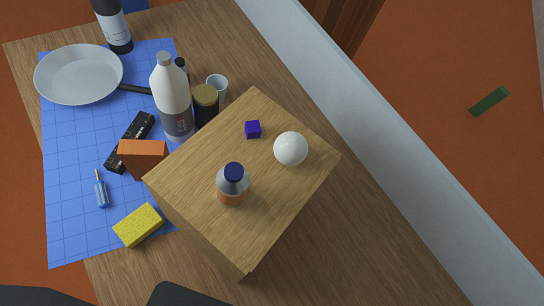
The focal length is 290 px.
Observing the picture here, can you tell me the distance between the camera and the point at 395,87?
222.8 centimetres

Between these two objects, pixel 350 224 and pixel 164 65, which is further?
pixel 350 224

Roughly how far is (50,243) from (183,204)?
0.44 meters

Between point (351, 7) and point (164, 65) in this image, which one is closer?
point (164, 65)

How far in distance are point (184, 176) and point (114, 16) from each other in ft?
2.08

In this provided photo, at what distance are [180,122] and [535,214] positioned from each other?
235.9 cm

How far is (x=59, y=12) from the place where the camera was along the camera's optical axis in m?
2.00

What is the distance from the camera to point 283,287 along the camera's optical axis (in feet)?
2.42

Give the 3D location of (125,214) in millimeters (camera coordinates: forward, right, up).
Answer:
(748, -382, -161)

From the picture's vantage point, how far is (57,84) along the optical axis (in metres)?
0.88

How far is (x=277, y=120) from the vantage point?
2.027 feet

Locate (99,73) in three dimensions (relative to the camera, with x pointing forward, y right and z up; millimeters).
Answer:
(922, -555, 256)

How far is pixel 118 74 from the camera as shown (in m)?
0.92

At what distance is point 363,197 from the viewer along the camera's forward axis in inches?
35.08

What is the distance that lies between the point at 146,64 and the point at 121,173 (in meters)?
0.40

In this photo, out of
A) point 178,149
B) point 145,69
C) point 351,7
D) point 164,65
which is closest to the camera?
point 178,149

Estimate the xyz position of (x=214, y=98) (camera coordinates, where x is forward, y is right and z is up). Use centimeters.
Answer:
(77.5, -15.7, 14.8)

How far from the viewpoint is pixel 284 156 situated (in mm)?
526

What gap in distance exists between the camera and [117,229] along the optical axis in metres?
0.69

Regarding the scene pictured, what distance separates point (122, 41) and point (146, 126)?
326mm

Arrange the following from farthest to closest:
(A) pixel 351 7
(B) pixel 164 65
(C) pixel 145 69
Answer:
(A) pixel 351 7, (C) pixel 145 69, (B) pixel 164 65

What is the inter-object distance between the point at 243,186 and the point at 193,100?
0.42m
